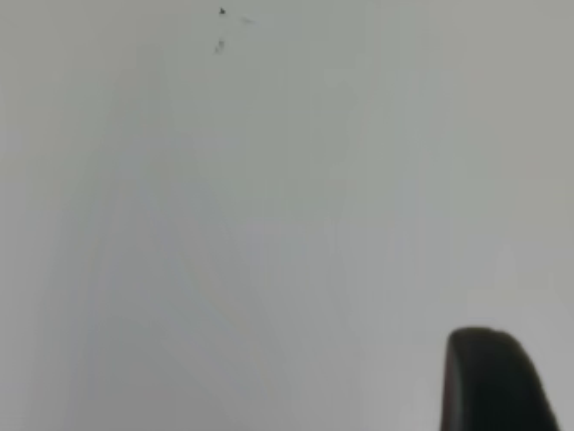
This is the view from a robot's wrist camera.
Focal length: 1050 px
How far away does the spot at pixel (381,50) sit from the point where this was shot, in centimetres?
55.6 centimetres
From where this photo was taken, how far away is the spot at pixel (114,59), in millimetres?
552 millimetres
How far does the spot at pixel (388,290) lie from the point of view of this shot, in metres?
0.503 metres
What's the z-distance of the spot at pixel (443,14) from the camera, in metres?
0.565 metres
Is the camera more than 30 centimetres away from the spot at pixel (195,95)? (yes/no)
yes
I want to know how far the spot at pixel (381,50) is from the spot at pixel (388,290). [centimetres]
13.4 centimetres
